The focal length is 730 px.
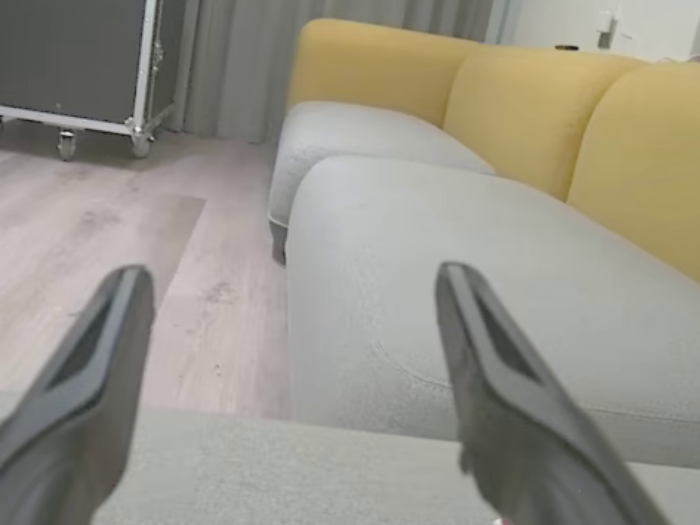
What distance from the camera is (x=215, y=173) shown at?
2.741 metres

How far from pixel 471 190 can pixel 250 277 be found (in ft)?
2.061

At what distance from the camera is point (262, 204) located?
2.434 m

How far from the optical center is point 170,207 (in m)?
2.183

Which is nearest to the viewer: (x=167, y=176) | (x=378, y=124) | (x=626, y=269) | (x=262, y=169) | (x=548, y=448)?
(x=548, y=448)

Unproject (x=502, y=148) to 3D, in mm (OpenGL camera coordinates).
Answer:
(430, 327, -2098)

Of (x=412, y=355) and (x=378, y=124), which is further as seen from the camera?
(x=378, y=124)

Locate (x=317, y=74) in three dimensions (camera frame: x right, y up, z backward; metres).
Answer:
(-0.130, 0.733, -2.787)

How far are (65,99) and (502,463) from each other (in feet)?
8.604

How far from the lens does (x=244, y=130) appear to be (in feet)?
11.858

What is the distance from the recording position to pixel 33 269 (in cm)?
151.9

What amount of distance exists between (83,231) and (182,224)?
1.046 feet

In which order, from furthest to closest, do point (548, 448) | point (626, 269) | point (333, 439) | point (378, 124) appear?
point (378, 124) > point (626, 269) > point (333, 439) > point (548, 448)

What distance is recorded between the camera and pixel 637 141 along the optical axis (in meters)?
1.447

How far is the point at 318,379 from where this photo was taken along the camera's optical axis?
0.782 meters

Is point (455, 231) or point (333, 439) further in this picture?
point (455, 231)

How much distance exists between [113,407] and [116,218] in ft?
6.606

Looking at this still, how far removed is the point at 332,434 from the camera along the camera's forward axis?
460mm

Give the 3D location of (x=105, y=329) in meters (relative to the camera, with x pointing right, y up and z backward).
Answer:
(-0.031, -0.008, -0.088)

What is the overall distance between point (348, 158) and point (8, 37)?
150.5 centimetres

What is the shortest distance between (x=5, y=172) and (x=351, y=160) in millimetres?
1315

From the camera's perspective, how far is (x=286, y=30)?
349.9 centimetres
